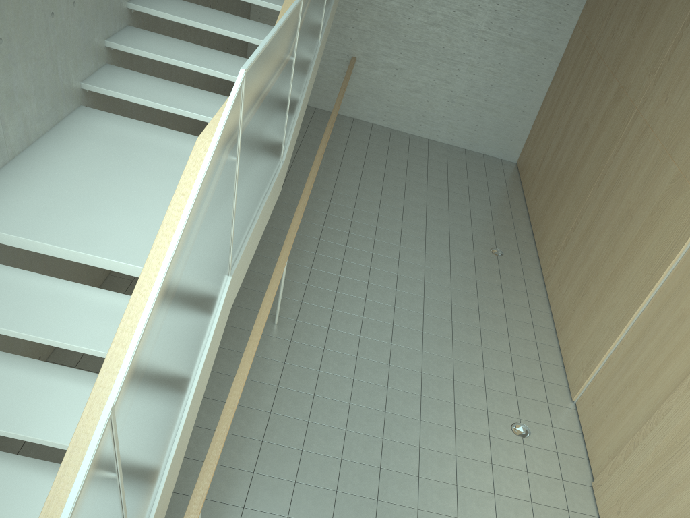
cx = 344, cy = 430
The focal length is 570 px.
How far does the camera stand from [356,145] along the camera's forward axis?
880 centimetres

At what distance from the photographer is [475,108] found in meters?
9.21

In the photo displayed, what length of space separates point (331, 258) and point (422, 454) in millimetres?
2865

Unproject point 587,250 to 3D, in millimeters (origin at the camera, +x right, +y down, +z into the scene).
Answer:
(2613, -1939, 6175)

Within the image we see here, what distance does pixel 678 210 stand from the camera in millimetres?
4636

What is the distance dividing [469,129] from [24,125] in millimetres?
7746

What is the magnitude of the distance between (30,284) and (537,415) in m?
4.32

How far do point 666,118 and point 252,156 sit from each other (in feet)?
13.9

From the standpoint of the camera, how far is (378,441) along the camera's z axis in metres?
4.81

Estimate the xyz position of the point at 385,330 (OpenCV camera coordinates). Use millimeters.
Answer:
(410, -1025, 5854)

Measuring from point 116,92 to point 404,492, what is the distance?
366 cm

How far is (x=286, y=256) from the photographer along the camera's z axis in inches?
189

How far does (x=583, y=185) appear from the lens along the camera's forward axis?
6.67m

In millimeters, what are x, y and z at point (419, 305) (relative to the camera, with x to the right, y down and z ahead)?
(816, -1365, 6275)

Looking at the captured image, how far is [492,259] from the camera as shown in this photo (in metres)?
7.33

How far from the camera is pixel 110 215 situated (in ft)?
11.1

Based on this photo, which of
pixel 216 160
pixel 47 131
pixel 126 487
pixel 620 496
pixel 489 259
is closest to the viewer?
pixel 126 487

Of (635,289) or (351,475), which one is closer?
(351,475)

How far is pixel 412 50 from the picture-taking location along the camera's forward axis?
28.7 feet

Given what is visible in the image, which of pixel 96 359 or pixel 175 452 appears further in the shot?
pixel 96 359

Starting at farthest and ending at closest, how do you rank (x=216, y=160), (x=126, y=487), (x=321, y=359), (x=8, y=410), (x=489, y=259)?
(x=489, y=259) → (x=321, y=359) → (x=8, y=410) → (x=216, y=160) → (x=126, y=487)

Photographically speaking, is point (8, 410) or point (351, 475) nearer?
point (8, 410)

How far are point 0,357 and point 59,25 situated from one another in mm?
2426
